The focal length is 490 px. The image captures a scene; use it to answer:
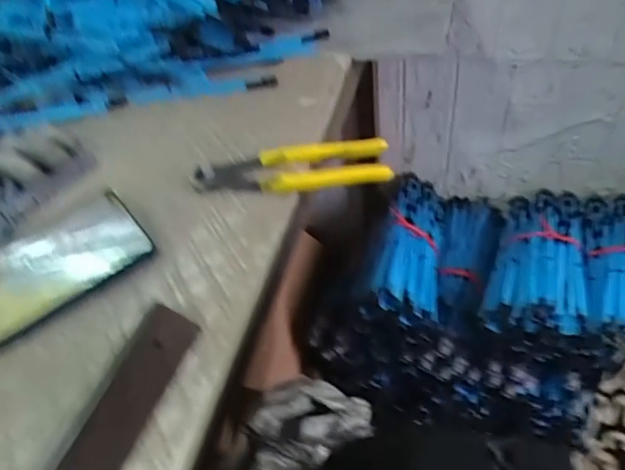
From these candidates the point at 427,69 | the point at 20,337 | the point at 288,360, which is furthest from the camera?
the point at 288,360

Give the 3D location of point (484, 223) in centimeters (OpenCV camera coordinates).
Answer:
(29.9, -2.0, 85.5)

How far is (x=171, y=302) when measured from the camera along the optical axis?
0.344 metres

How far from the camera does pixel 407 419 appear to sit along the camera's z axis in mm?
906

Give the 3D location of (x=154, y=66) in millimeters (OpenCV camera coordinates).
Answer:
(-169, -180, 526)

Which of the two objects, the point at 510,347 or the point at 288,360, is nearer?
the point at 510,347

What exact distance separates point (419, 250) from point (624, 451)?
1.652ft

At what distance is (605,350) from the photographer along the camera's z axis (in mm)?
628

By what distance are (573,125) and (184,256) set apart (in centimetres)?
63.4

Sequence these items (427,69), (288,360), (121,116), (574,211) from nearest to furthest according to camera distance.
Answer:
(121,116), (427,69), (574,211), (288,360)

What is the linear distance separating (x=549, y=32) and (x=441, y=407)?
61.7 cm

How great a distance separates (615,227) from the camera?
28.86 inches

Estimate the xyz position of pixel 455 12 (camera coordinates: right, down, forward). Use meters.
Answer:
(0.190, -0.296, 0.656)

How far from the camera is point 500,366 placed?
721 mm

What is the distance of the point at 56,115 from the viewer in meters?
0.518

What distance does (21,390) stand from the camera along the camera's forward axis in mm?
311

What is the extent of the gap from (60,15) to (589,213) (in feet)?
2.617

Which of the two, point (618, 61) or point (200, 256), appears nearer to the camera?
point (200, 256)

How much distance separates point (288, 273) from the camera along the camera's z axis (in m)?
0.778

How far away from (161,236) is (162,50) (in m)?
0.240

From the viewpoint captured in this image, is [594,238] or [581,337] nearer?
[581,337]

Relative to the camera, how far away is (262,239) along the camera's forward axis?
1.253 feet

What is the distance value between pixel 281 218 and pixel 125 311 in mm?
138
